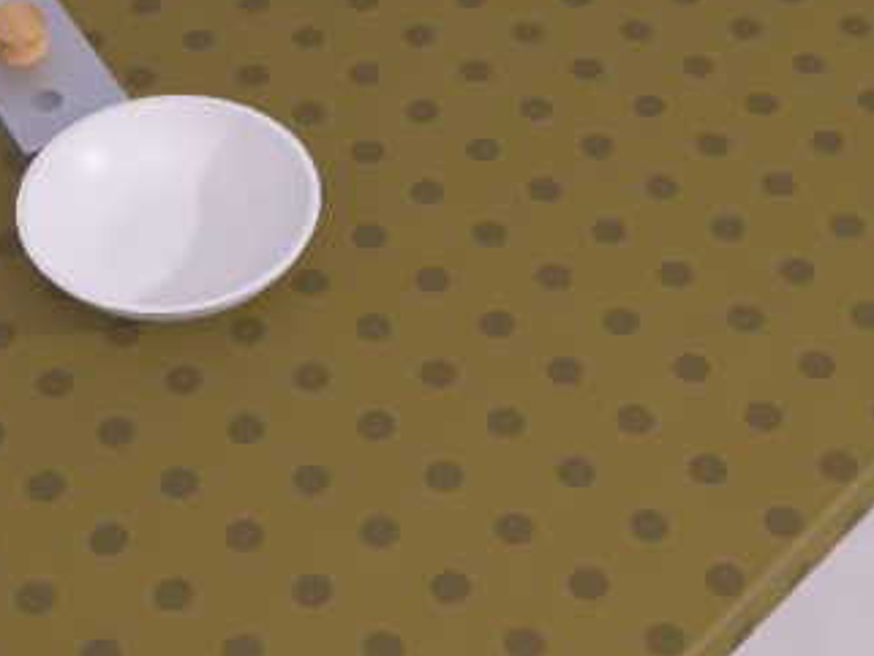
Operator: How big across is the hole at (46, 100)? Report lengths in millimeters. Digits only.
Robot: 12
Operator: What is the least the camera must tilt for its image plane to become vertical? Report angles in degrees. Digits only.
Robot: 49
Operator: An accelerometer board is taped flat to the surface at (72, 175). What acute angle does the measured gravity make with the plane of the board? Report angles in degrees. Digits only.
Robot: 39
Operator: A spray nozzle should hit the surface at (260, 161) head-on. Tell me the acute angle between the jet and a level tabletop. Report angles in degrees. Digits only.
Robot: 40
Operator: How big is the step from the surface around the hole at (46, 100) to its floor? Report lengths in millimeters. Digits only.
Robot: 5
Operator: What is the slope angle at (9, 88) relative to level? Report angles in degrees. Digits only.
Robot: 0
